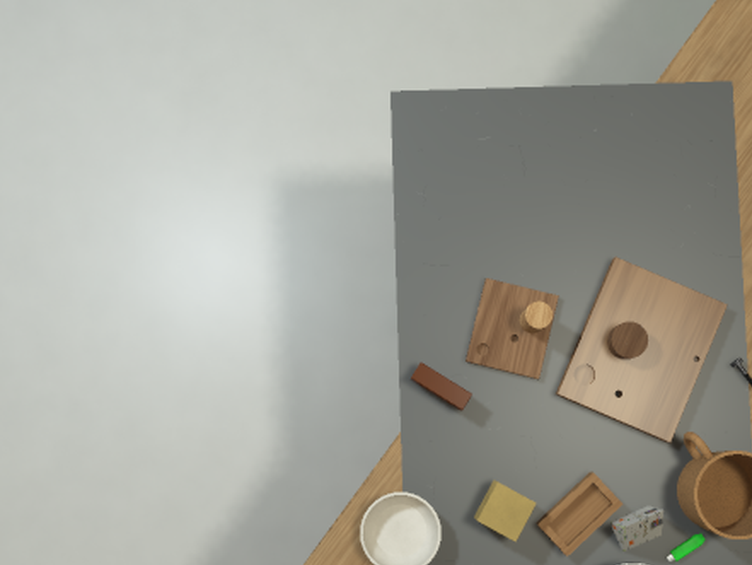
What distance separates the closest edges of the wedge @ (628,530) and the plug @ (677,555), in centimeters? 2
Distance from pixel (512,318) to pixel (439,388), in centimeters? 12
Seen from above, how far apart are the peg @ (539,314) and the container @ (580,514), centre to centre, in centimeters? 23
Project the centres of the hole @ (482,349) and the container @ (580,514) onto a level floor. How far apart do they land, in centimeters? 22
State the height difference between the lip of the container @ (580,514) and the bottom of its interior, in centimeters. 1
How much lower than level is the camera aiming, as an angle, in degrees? 81
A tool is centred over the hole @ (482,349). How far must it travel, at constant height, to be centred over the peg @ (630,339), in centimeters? 16
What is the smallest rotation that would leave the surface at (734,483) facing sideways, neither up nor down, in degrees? 90
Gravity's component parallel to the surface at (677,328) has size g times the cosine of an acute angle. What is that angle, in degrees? 90
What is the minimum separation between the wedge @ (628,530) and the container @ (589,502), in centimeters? 1
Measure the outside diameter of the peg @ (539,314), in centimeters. 3
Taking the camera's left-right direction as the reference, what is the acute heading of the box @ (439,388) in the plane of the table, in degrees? 32
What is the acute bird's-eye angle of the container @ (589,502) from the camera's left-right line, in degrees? 43
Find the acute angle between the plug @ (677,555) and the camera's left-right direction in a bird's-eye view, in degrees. 33
